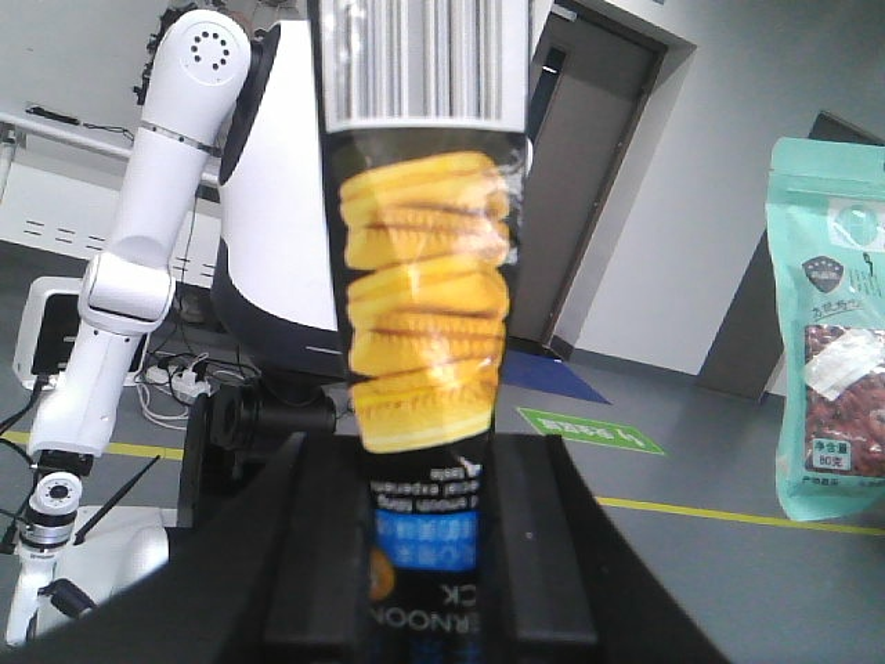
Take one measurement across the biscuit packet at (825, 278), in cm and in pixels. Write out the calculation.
Actual span ≈ 17.9 cm
Edges: (825, 143), (825, 518)
Span in pixels = 518 − 143 = 375 px
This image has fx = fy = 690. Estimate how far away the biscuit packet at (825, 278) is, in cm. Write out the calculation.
Depth = focal length × actual span / span in pixels = 690 × 17.9 / 375 = 32.9 cm
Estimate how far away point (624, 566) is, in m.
0.084
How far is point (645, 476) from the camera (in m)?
3.019
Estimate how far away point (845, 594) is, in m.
2.482
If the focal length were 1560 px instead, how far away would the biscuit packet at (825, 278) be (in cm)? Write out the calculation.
Depth = focal length × actual span / span in pixels = 1560 × 17.9 / 375 = 74.5 cm
